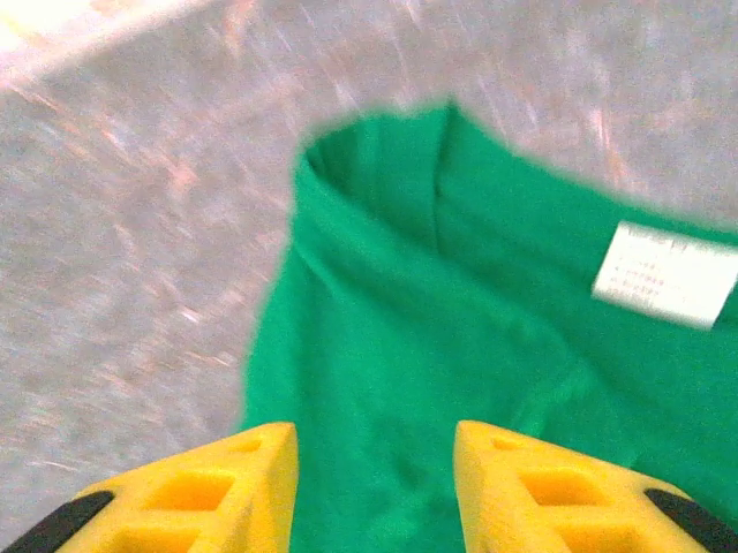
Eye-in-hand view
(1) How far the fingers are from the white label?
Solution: 9.6 cm
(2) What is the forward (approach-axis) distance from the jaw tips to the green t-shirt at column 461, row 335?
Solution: 5.1 cm
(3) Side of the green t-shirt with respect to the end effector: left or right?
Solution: right
